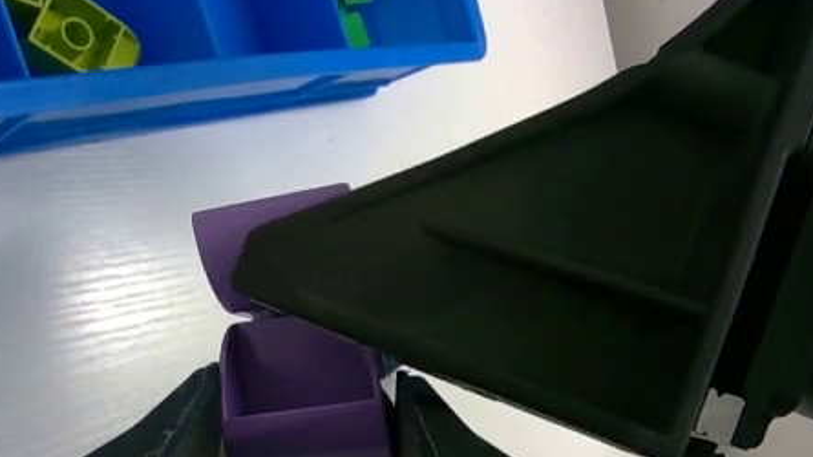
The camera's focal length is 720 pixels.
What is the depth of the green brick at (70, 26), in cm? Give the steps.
Physical span ≈ 3.7 cm
Edge pixels: (33, 26), (126, 26)
Span in the image = 126 - 33 = 93 px
Depth = focal length * physical span / span in the image = 720 * 3.7 / 93 = 28.6 cm
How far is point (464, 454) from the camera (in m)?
0.098
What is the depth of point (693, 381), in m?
0.109
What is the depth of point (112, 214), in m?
0.320
